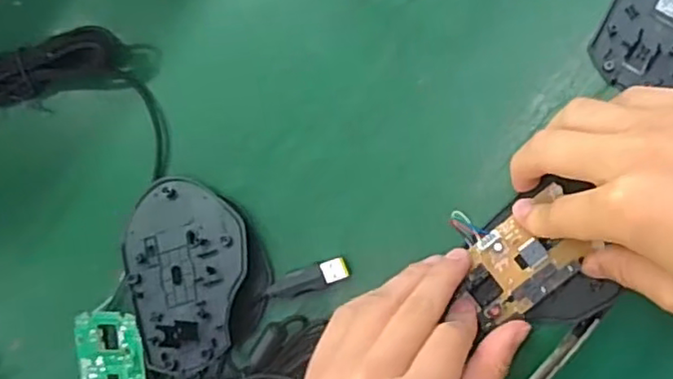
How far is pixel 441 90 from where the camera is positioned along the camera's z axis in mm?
358

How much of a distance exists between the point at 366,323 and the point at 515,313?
0.081 metres

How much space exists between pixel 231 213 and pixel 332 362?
0.128 meters

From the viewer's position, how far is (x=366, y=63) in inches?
14.74

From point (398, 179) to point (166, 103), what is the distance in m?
0.154

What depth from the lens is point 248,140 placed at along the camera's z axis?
1.301ft

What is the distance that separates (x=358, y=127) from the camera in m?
0.372

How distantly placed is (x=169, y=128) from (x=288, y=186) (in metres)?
0.086

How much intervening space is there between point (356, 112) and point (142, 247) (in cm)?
14.9

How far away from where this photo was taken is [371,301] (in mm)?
320

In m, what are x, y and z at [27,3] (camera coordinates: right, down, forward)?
(-0.187, -0.114, 0.461)

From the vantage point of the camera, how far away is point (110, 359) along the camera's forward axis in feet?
1.335

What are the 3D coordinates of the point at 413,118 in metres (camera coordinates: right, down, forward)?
(0.044, -0.039, 0.361)

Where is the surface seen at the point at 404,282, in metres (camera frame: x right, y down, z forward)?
(0.035, 0.047, 0.321)

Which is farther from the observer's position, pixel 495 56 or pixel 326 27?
pixel 326 27

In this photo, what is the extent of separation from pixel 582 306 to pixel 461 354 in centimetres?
8.0

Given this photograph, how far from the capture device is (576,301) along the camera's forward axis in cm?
32.1

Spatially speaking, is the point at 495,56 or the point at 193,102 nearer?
the point at 495,56

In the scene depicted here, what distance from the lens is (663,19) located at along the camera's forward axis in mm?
314

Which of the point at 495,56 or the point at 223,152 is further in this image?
the point at 223,152

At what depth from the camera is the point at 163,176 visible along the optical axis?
0.414 m
